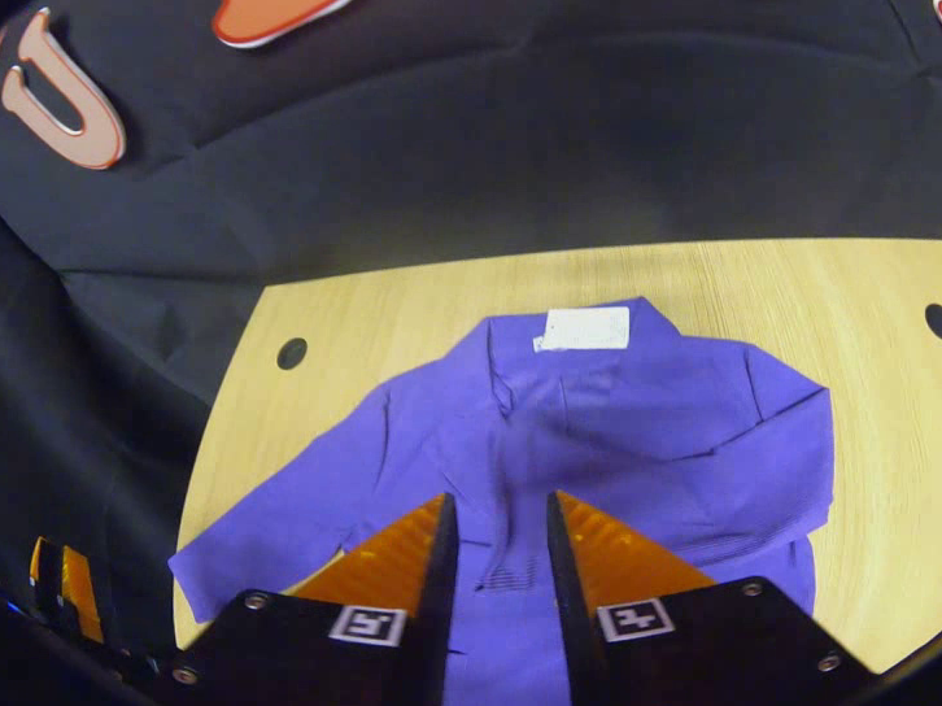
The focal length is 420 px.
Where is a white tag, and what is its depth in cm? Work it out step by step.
Position in the image: (583, 328)
Edges: (543, 329), (629, 327)
Apparent span = √((629 - 543)² + (329 - 327)²) = 86 px
True span ≈ 8.9 cm
Depth = focal length × true span / apparent span = 420 × 8.9 / 86 = 43.5 cm
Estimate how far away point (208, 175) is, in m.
0.334
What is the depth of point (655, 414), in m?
0.347
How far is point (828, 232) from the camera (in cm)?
36.8
